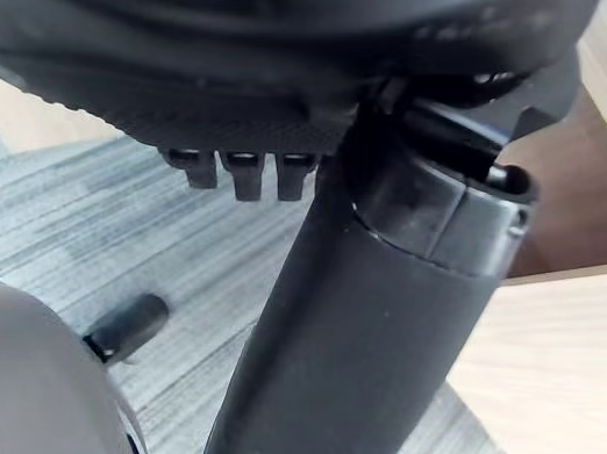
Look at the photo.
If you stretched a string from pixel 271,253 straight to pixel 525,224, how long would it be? Roughly 634 mm.
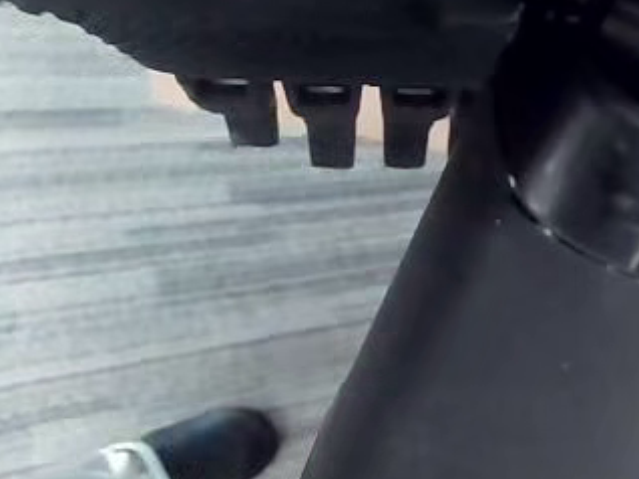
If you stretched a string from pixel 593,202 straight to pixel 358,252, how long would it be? Roughly 594 mm.
